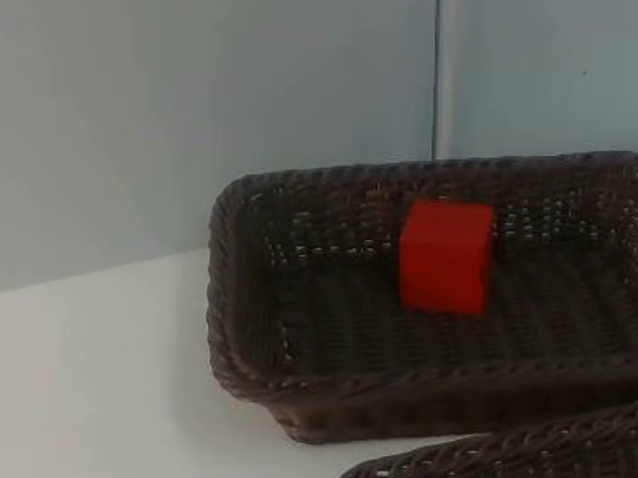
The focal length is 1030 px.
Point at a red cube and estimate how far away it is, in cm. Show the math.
Location: (445, 242)
Edge pixels: (441, 310), (449, 203)
Apparent size = sqrt((449 - 441)^2 + (310 - 203)^2) = 107 px
Actual size: about 6.4 cm
Depth = focal length * actual size / apparent size = 1030 * 6.4 / 107 = 61.6 cm
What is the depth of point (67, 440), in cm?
57.0
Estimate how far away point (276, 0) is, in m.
0.59
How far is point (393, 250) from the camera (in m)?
0.66
